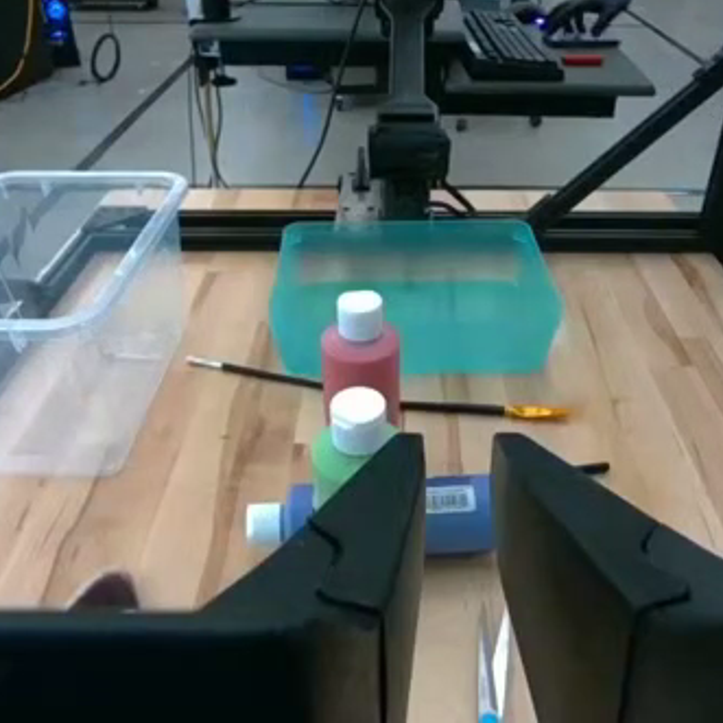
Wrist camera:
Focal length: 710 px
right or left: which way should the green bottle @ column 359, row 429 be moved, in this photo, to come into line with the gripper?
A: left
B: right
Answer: B: right
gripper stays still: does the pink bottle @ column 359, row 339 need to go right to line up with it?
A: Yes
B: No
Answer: A: Yes
